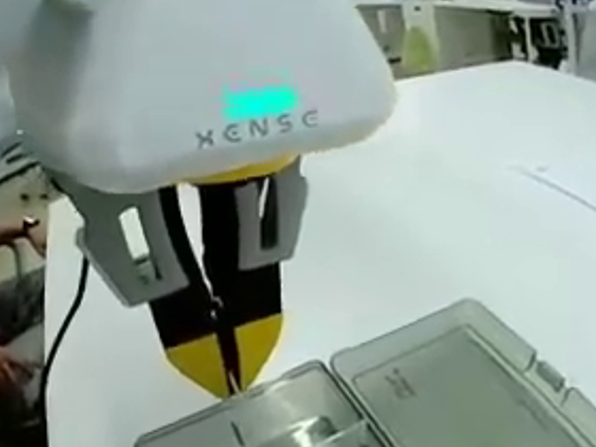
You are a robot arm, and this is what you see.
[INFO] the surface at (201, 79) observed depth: 0.060 m
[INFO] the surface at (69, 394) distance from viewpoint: 0.308 m
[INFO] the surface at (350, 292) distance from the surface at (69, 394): 0.247 m
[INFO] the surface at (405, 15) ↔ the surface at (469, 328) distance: 4.166 m
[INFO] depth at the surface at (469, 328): 0.281 m
